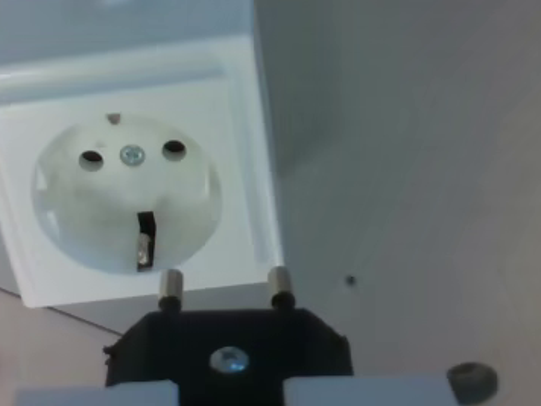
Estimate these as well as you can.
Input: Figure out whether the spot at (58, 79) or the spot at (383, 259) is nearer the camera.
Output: The spot at (58, 79)
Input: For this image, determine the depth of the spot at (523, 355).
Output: Approximately 28.7 centimetres
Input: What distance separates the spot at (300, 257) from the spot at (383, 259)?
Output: Approximately 2.4 centimetres
